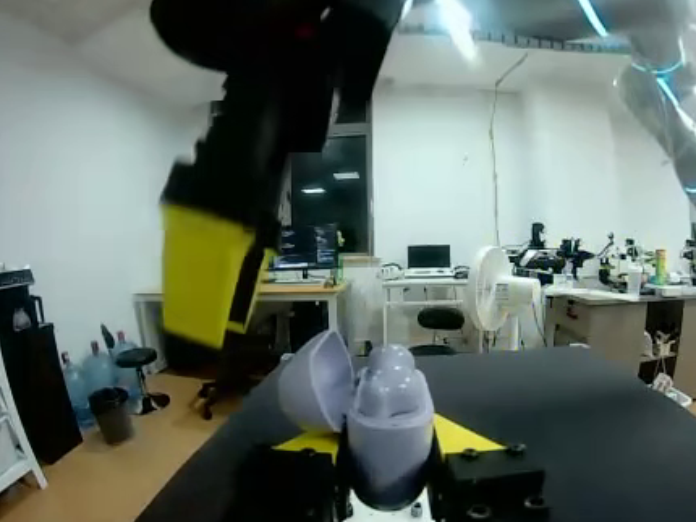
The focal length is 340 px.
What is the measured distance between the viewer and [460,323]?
1.929 meters

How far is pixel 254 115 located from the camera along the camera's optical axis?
0.095 m

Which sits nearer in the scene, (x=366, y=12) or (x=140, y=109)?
(x=366, y=12)

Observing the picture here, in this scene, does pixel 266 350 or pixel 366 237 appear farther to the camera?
pixel 366 237

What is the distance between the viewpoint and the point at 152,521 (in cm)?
20.9

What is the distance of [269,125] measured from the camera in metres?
0.097

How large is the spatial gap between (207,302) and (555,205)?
301.9 cm

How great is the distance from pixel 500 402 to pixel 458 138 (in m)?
2.723

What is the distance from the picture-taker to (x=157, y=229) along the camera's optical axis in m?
2.677

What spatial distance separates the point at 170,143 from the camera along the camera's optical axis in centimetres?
278.3

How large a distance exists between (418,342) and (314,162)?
1.845 metres

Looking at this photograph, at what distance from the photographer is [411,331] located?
2.467 m

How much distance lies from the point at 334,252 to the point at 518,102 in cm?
213.1

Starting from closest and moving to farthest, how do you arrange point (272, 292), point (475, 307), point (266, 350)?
point (475, 307) < point (266, 350) < point (272, 292)

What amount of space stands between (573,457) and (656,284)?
1706 mm

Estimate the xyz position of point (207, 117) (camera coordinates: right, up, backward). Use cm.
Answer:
(-145.9, 147.7, -307.6)

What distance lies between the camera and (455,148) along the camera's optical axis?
2731 mm

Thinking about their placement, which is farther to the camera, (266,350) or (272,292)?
(272,292)

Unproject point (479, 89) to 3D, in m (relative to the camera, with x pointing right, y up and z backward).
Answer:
(1.142, 1.584, -2.654)

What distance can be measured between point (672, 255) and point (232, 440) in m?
3.737

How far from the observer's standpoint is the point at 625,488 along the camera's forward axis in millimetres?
185

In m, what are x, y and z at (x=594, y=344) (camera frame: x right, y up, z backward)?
(1.106, -0.360, -1.208)

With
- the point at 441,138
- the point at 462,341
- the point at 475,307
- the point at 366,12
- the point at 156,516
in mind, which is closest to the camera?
the point at 366,12
